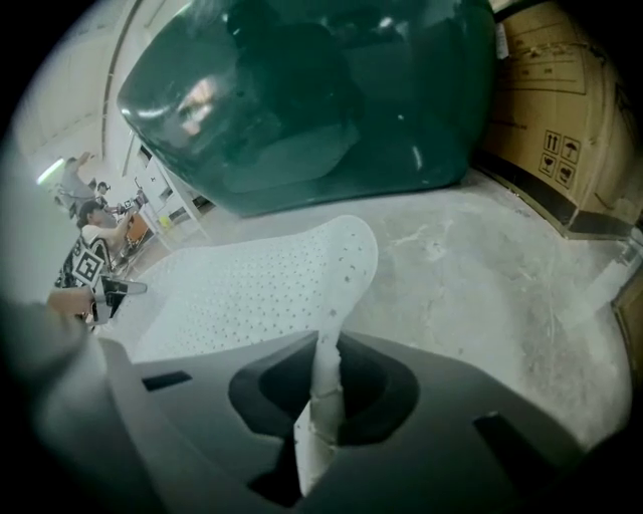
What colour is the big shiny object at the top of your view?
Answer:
Dark green
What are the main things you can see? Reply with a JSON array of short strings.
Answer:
["large shiny green object", "cardboard box", "white perforated piece", "people", "black-and-white square marker", "concrete-like floor"]
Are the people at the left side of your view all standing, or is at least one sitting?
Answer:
At least one is sitting
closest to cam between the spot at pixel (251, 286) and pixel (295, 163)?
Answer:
The spot at pixel (251, 286).
